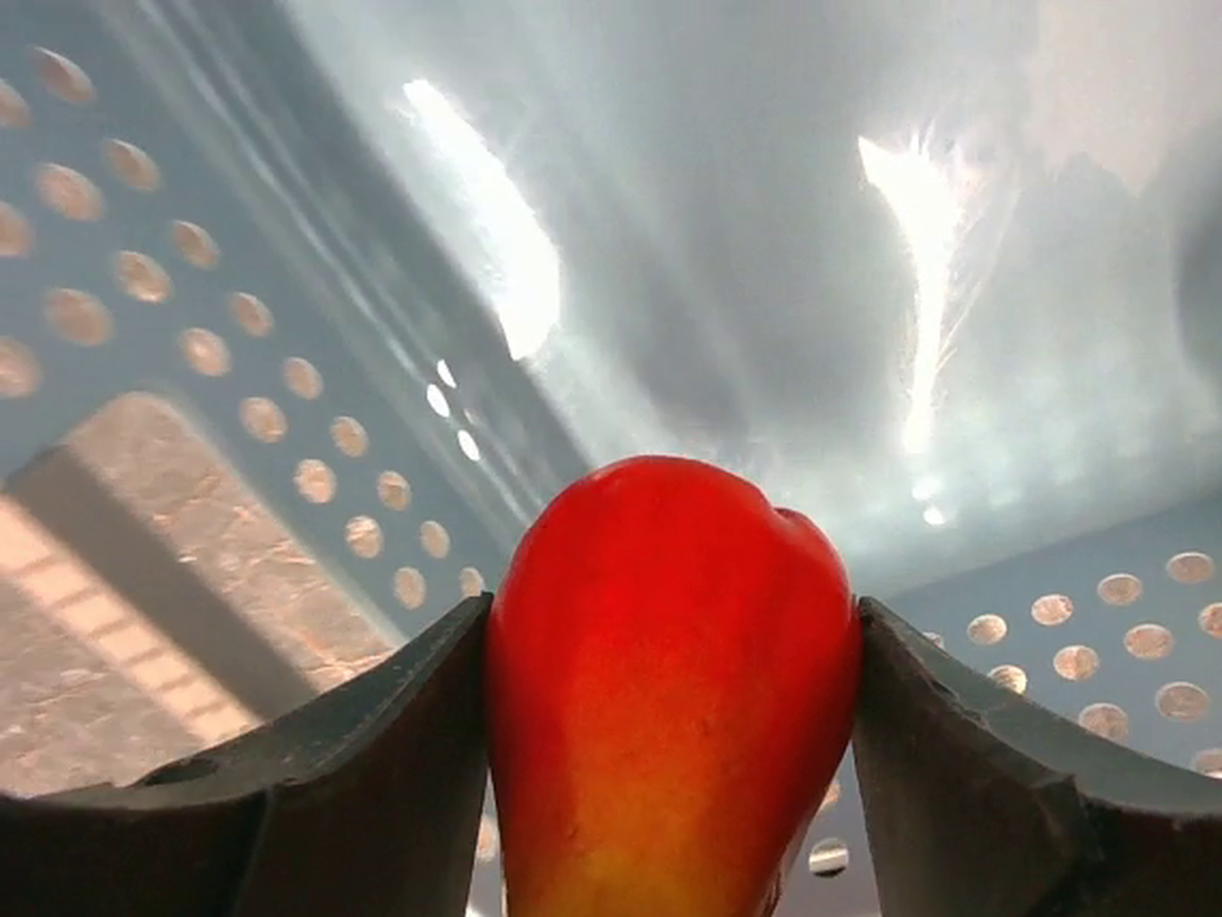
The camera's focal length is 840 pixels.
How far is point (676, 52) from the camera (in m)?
0.15
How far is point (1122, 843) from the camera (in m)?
0.06
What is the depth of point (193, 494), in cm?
21.0
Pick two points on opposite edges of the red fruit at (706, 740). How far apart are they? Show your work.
Real size ≈ 5.1 cm
Edges: (492, 740), (847, 740)
Apparent size = 847 − 492 = 355 px
